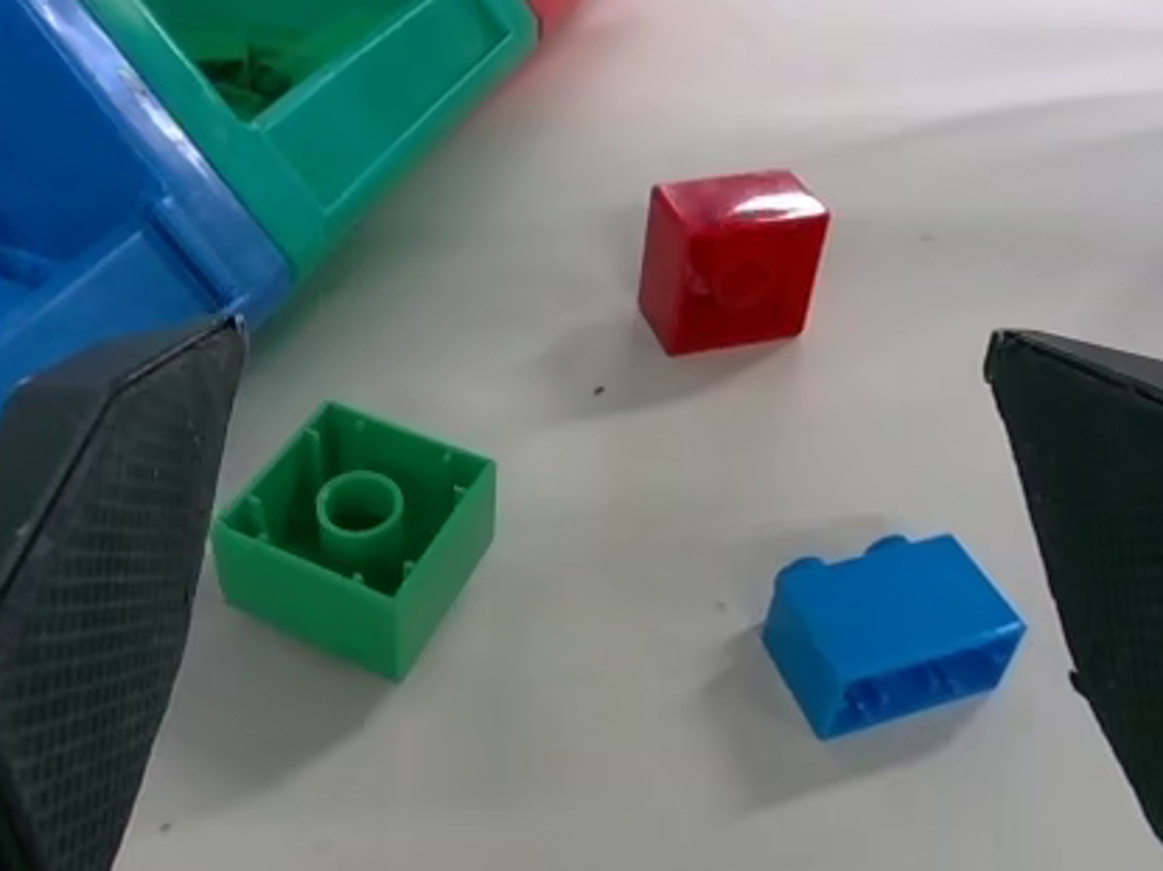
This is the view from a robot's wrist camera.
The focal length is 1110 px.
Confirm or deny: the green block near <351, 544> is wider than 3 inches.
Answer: Nope
